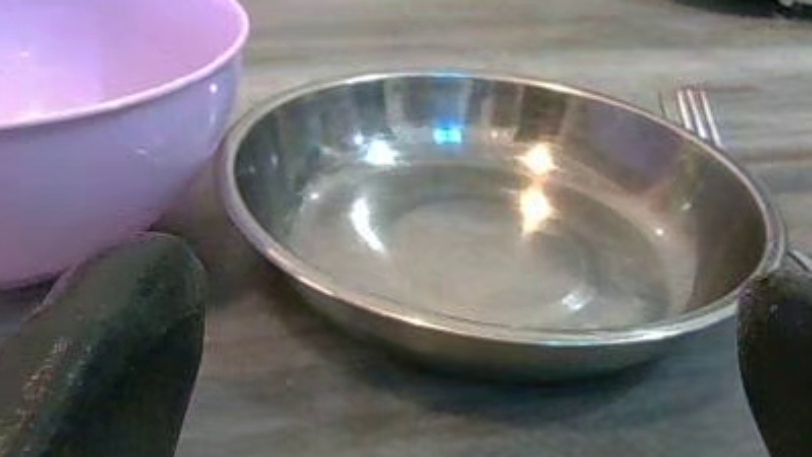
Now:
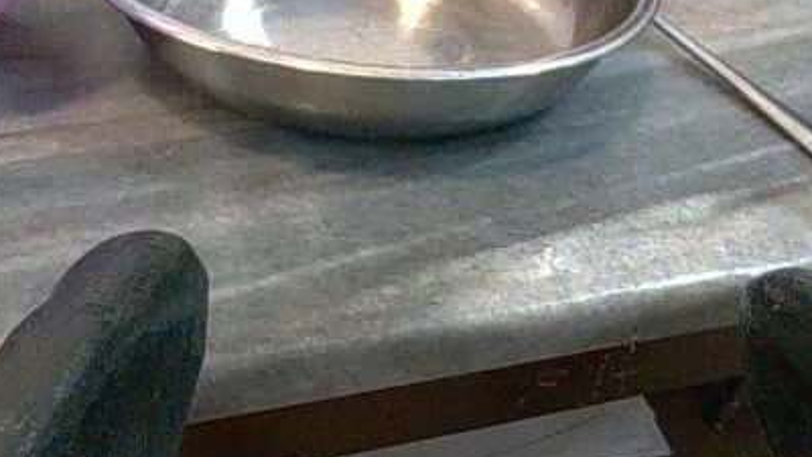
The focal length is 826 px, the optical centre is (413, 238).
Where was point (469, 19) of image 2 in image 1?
[591, 237]
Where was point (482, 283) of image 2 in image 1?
out of view
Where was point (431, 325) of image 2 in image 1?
out of view
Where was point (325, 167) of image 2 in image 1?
[440, 407]
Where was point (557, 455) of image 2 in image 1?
out of view
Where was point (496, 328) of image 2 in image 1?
out of view
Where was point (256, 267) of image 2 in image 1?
out of view
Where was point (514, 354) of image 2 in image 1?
out of view
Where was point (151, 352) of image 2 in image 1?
on the gripper
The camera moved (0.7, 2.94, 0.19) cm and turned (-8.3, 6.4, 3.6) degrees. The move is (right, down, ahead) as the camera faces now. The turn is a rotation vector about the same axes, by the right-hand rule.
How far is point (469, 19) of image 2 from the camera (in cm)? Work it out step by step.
Match in image 1: (591, 237)
Lens distortion: small
Without the rotation = (591, 237) rotated by (8.3, -6.4, -3.6) degrees = (494, 109)
Parallax in y = 109 - 19 = 90 px
Pixels from centre = 109 - 238 = -129 px
Depth = (focal length · move down - pixels from centre · move ahead) / parallax = (826 · 2.94 - (-129) · 0.19) / 90 = (2428.44 - (-24.51)) / 90 = 2452.95 / 90 = 27.3 cm
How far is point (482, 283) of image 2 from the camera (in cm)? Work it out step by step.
Match in image 1: out of view, so can't triangulate
Depth ≈ 17.9 cm
